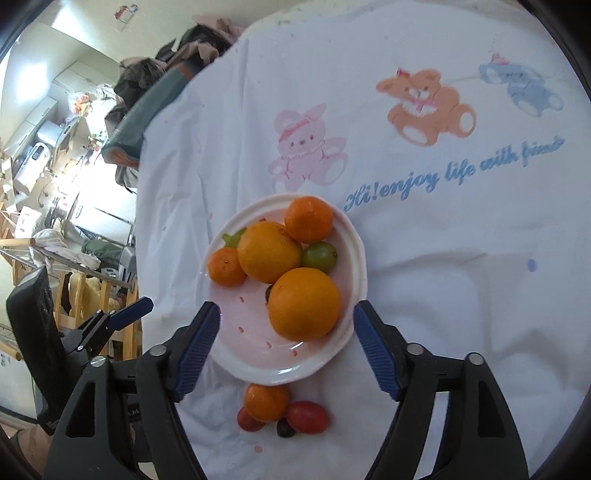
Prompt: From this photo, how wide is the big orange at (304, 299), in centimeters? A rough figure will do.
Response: 6cm

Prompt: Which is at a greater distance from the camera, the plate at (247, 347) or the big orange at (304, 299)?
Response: the plate

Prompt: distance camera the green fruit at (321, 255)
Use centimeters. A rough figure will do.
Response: 20cm

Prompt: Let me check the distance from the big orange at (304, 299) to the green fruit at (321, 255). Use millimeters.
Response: 51mm

